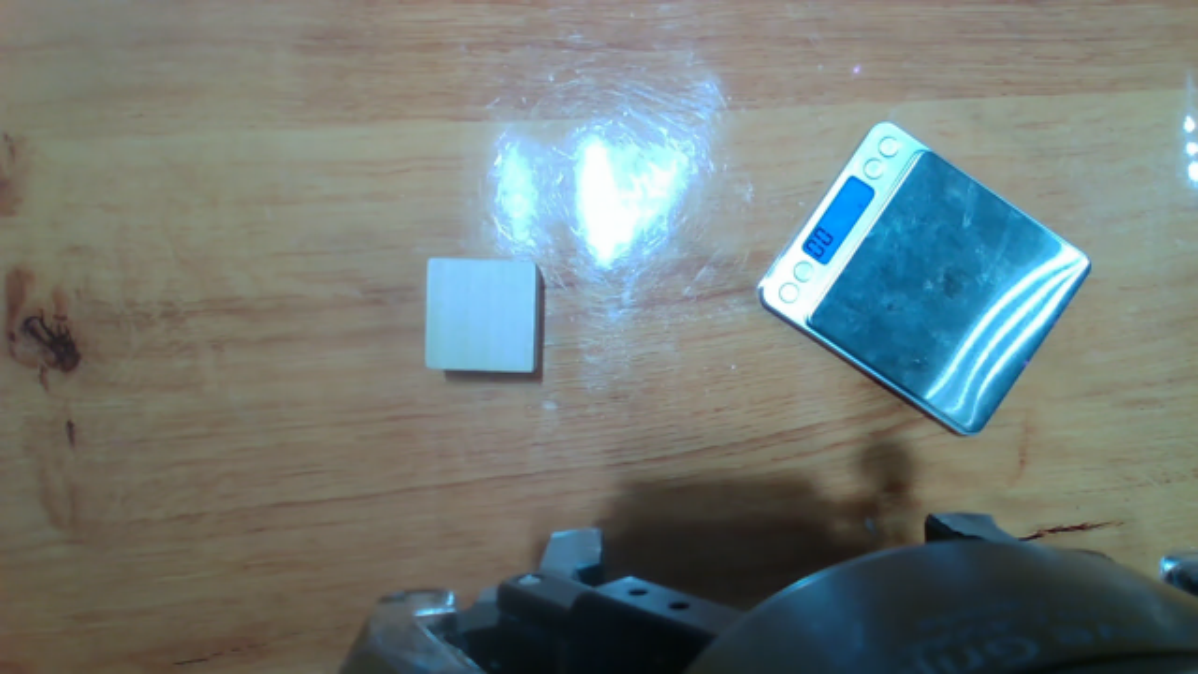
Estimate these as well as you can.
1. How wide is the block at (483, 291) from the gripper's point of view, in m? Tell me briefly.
The block at (483, 291) has a width of 0.050 metres.
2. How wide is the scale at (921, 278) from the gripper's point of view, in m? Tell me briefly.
The scale at (921, 278) has a width of 0.124 metres.
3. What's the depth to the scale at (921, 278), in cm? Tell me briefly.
The z-distance from the camera to the scale at (921, 278) is 40.9 centimetres.
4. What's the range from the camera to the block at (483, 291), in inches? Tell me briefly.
From where the picture was taken, the block at (483, 291) is about 14.9 inches away.
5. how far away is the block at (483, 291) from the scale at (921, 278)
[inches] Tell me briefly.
The straight-line distance between the scale at (921, 278) and the block at (483, 291) is 8.2 inches.
